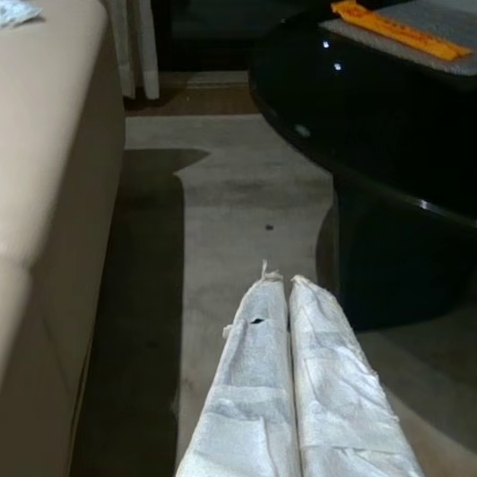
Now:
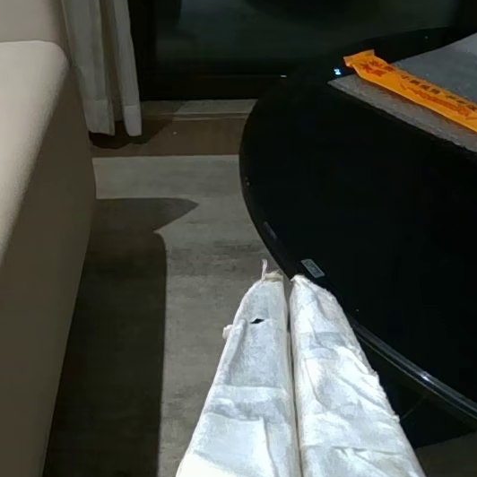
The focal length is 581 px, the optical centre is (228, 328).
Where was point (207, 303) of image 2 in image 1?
[220, 226]
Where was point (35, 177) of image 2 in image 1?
[91, 88]
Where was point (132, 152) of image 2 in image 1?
[151, 113]
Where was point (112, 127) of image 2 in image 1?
[133, 92]
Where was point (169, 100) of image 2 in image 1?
[182, 71]
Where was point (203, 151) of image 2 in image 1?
[213, 112]
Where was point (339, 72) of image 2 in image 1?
[326, 16]
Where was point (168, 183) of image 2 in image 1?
[183, 136]
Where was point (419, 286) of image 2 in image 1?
[378, 141]
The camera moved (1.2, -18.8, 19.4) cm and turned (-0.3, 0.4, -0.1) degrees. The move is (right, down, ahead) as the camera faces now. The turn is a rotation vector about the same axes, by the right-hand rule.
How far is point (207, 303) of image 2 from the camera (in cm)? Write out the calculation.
Match in image 1: (220, 226)
Lens distortion: small
Corrected for the turn = (220, 226) rotated by (0.3, -0.4, 0.1) degrees = (216, 223)
Disparity in y = 223 - 303 = -80 px
Pixels from centre = 223 - 328 = -105 px
Depth = (focal length · move down - pixels from centre · move ahead) / disparity = (581 · (-18.8) - (-105) · 19.4) / (-80) = (-10922.8 - (-2037)) / (-80) = -8885.8 / (-80) = 111.1 cm
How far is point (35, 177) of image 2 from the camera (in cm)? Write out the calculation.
Match in image 1: (91, 88)
Lens distortion: small
Corrected for the turn = (91, 88) rotated by (0.3, -0.4, 0.1) degrees = (87, 84)
Disparity in y = 84 - 177 = -93 px
Pixels from centre = 84 - 328 = -244 px
Depth = (focal length · move down - pixels from centre · move ahead) / disparity = (581 · (-18.8) - (-244) · 19.4) / (-93) = (-10922.8 - (-4733.6)) / (-93) = -6189.2 / (-93) = 66.6 cm
